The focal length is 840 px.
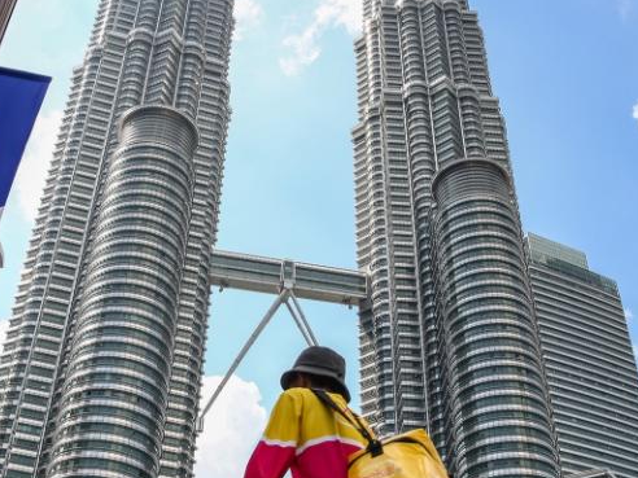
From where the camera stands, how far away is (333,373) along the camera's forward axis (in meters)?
4.82

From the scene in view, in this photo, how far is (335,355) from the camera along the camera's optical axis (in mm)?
4930

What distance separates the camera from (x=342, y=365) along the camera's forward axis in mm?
4838

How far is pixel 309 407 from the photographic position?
4.48 meters

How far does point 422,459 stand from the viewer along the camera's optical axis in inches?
158

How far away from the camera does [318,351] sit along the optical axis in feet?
16.1

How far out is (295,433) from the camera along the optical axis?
438cm

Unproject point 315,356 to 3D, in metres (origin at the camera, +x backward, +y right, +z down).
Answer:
(-4.87, -0.03, 0.67)

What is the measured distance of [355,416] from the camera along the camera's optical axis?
4.45 metres

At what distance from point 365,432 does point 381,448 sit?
0.25 meters

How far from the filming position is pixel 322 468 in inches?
168

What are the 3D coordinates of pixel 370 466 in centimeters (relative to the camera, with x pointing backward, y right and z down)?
(-404, 23, 106)

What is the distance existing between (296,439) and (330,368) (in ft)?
1.93

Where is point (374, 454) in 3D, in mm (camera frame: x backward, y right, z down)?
(-4125, 254, 1026)
